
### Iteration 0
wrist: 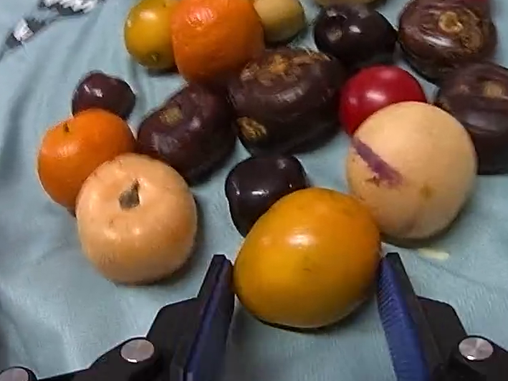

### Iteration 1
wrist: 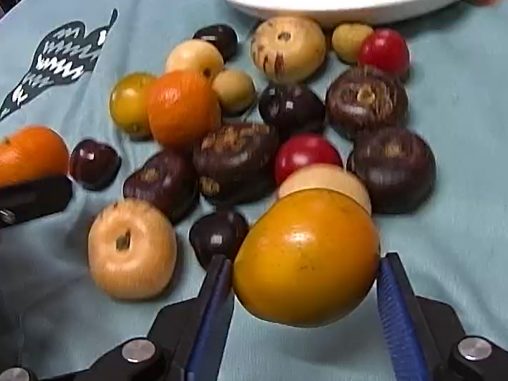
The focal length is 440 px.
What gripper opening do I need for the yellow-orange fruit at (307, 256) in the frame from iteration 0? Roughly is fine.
A grasp on the yellow-orange fruit at (307, 256) in the frame from iteration 0 requires a jaw opening of about 4 centimeters.

